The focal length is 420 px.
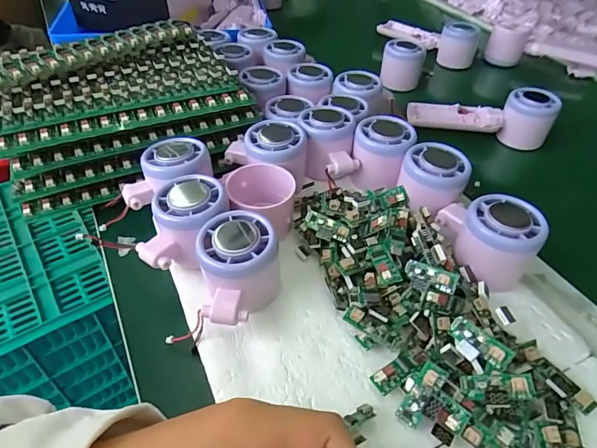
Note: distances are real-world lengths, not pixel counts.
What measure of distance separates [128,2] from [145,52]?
8.93 inches

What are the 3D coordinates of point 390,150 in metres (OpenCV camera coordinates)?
(0.081, -0.064, 0.365)

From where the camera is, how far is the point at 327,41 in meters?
1.42

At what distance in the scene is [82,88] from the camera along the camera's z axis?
0.38 metres

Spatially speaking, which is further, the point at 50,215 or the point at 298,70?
the point at 50,215

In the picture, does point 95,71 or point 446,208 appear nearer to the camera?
point 446,208

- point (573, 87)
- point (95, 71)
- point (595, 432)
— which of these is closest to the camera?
point (595, 432)

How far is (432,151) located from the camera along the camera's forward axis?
36.2cm

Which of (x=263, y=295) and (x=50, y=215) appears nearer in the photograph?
(x=263, y=295)

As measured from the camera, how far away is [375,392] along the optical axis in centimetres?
26.1

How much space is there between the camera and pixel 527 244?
289mm

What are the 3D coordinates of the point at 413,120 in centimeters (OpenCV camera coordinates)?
(13.6, -12.3, 49.0)

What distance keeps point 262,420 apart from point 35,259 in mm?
757

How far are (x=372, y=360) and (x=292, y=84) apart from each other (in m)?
0.33

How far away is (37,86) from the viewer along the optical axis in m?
0.38

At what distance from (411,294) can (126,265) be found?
0.24 m

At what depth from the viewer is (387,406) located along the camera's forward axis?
0.839ft

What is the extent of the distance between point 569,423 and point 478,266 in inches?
4.44

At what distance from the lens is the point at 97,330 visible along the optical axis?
0.75 metres

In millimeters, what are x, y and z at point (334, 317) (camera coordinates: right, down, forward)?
(26, 68, 301)

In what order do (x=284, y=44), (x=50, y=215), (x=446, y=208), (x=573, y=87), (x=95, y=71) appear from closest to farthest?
(x=446, y=208) → (x=95, y=71) → (x=284, y=44) → (x=573, y=87) → (x=50, y=215)

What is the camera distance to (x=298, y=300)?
314 millimetres

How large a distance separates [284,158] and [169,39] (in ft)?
0.67
